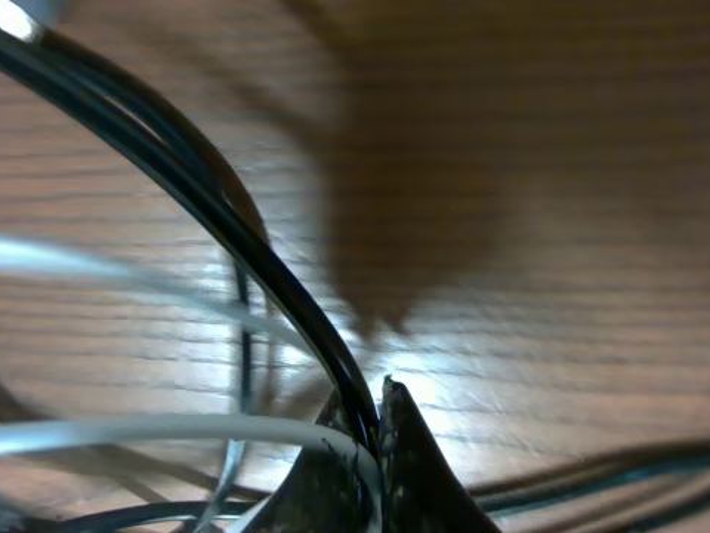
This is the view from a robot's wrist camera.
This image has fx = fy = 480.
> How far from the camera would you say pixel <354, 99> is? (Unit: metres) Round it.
0.10
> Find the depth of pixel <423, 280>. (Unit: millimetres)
109
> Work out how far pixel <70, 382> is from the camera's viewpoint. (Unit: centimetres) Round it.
13
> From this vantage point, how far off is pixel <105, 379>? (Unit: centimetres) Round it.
13
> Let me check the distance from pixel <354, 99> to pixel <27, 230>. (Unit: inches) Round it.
3
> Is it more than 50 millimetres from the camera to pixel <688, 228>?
yes
